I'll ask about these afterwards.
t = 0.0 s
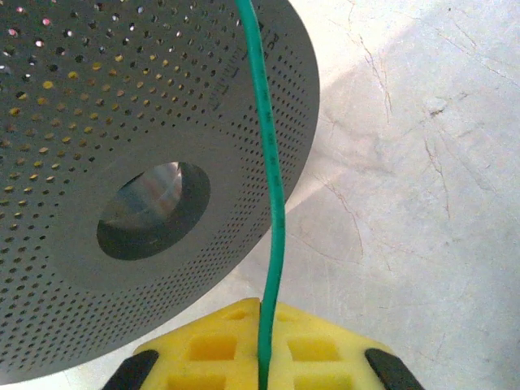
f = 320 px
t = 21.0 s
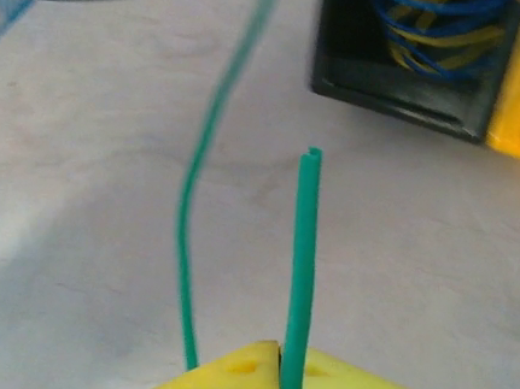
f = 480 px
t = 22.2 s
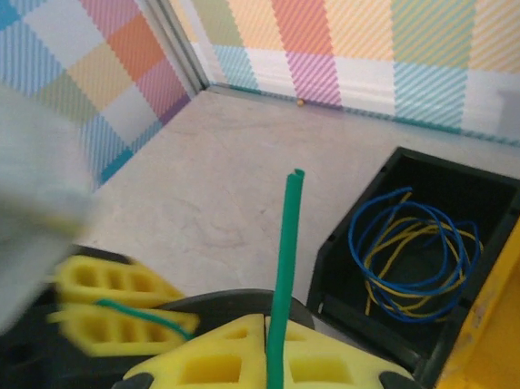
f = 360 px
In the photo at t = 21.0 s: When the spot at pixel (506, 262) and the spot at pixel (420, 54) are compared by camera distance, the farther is the spot at pixel (420, 54).
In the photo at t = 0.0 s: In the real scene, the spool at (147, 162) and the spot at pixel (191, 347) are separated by 5.8 cm, point to point.
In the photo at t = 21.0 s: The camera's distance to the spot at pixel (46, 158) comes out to 42.5 cm.
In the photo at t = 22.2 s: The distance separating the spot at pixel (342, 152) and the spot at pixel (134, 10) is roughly 45.2 cm.
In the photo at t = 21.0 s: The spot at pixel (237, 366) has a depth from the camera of 8.0 cm.
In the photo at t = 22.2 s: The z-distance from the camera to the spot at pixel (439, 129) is 48.0 cm.
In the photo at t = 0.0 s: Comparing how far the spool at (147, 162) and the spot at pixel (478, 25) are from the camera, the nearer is the spool at (147, 162).
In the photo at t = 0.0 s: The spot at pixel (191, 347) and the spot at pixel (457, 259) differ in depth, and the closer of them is the spot at pixel (191, 347).
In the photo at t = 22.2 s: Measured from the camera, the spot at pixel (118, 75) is 64.7 cm away.
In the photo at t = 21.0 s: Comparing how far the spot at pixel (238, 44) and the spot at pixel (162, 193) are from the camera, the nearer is the spot at pixel (162, 193).
